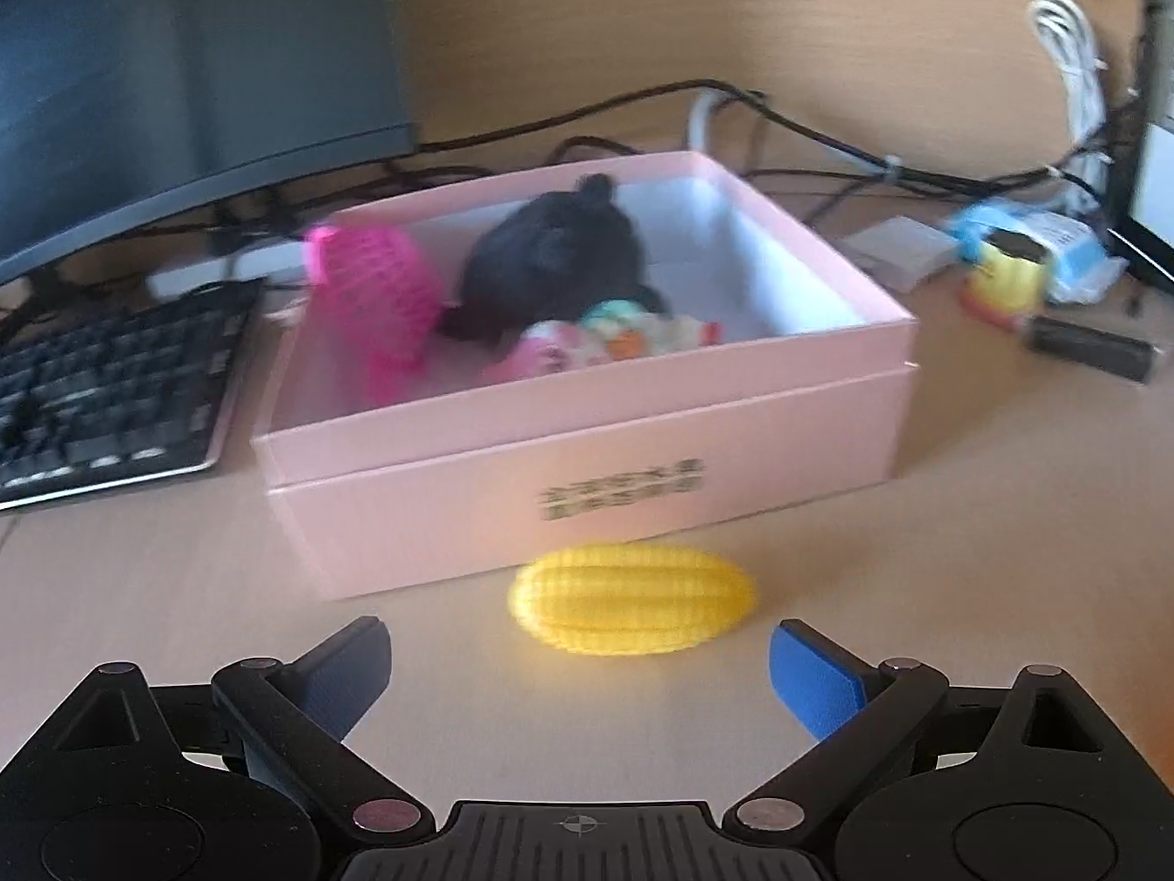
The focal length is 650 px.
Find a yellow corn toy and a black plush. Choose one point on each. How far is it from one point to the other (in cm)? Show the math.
Yellow corn toy: pixel (633, 613), depth ≈ 17.0 cm
Black plush: pixel (549, 260), depth ≈ 23.9 cm
Difference across the image ≈ 12.0 cm
Depth difference = 23.9 − 17.0 = 6.9 cm
Straight-line distance = √(difference across the image² + depth difference²) = √(12.0² + 6.9²) = 13.8 cm
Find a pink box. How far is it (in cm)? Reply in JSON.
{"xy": [594, 452], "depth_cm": 18.2}
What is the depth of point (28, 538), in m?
0.237
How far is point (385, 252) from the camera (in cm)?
25.4
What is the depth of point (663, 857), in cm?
5.5
